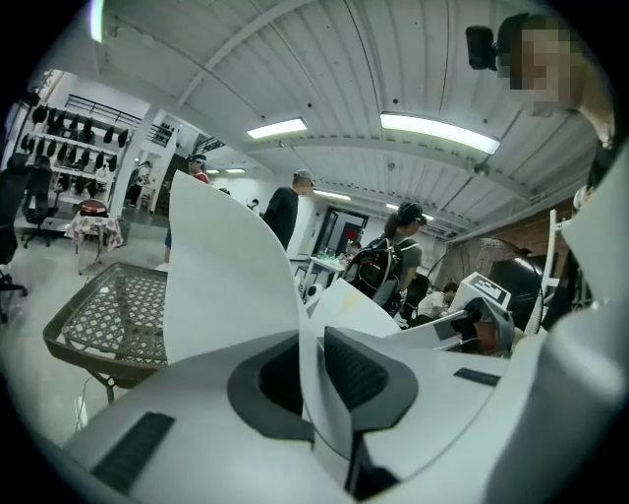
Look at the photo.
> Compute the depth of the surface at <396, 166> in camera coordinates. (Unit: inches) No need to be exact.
94 inches
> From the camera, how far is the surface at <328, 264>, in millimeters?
2523 millimeters
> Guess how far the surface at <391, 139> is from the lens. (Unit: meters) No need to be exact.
1.76 meters
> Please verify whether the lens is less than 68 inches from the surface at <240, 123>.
no
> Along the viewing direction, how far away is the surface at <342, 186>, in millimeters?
4202 millimeters
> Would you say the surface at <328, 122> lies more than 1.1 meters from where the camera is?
yes
